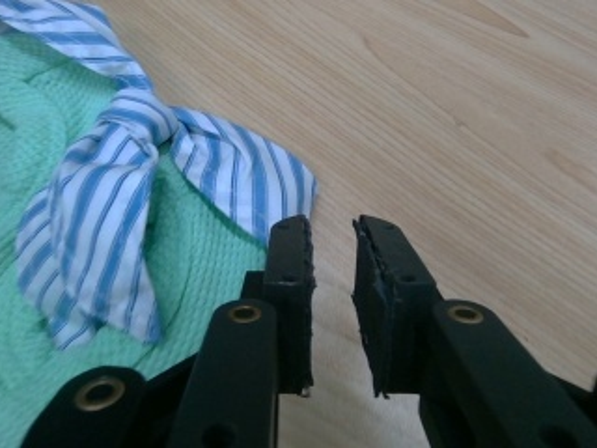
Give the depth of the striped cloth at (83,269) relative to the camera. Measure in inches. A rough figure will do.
4 inches

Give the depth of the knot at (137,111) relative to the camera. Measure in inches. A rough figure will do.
5 inches

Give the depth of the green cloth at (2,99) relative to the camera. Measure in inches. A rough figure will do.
6 inches

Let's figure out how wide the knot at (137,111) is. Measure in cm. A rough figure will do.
2 centimetres

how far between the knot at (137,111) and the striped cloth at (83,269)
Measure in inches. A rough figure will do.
2 inches

